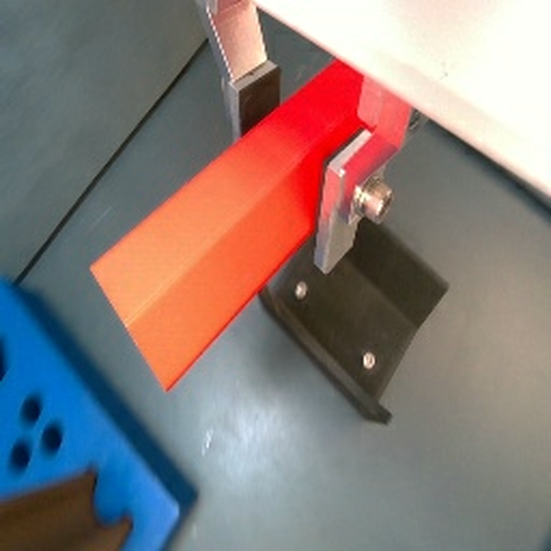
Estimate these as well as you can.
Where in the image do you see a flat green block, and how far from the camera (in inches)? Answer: Can't see any flat green block
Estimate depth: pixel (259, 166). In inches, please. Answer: 4.9 inches
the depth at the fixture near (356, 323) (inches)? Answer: 12.0 inches
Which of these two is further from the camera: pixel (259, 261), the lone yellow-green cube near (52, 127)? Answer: Lone yellow-green cube not found
